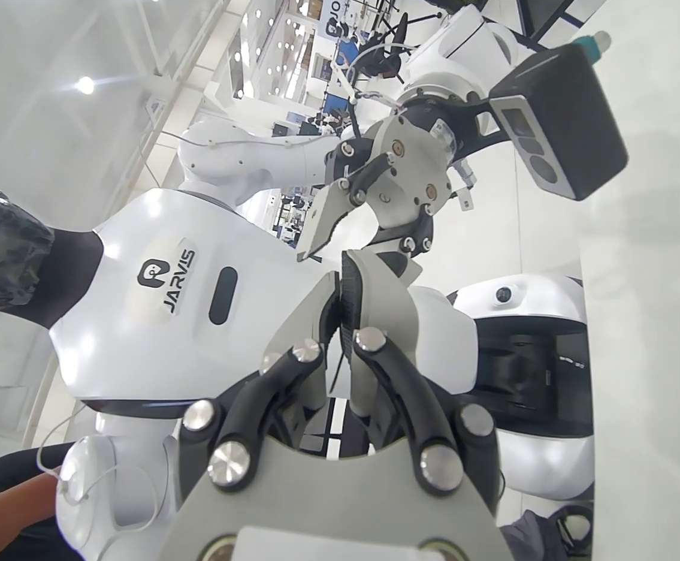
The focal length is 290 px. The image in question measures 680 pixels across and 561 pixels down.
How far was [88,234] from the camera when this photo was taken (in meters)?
0.343

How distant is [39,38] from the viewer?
2.111 metres

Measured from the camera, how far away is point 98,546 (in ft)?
0.902

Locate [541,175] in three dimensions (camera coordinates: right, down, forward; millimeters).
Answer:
(106, -55, 147)

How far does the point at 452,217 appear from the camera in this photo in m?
1.741

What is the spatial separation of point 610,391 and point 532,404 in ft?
1.728

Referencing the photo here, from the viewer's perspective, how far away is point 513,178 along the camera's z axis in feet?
4.358

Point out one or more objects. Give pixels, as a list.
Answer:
- zip tie [334, 375]

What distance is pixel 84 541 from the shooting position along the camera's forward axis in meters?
0.274

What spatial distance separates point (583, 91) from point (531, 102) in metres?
0.022

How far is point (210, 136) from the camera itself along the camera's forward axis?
43.1 centimetres

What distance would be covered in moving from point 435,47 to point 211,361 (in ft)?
1.235

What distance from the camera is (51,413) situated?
3.149 metres

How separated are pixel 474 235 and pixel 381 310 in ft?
5.244

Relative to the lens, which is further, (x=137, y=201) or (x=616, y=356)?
(x=137, y=201)

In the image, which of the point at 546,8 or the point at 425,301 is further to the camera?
the point at 546,8

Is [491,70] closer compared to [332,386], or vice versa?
[491,70]

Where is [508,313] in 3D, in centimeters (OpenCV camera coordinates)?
(45.7, 8.8, 77.9)
